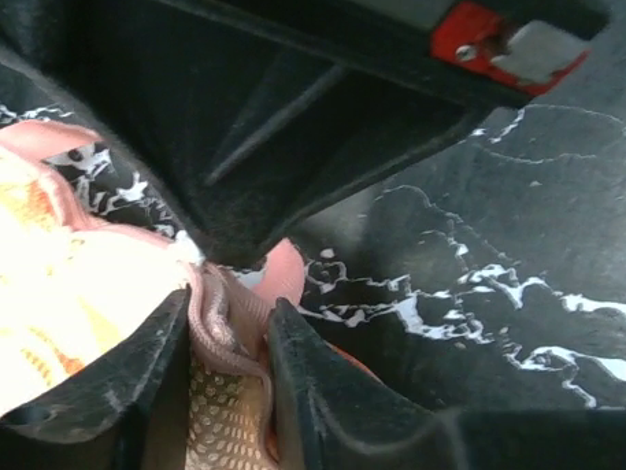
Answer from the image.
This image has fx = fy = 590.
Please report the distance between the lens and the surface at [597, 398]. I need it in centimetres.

It's roughly 21.5 centimetres from the lens.

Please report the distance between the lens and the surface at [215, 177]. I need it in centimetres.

It's roughly 11.0 centimetres from the lens.

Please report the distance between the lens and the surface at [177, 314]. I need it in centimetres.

It's roughly 12.2 centimetres from the lens.

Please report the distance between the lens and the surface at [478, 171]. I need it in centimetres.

It's roughly 22.7 centimetres from the lens.

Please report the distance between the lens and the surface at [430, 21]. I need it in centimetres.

It's roughly 6.6 centimetres from the lens.

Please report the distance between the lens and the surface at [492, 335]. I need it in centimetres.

It's roughly 22.5 centimetres from the lens.

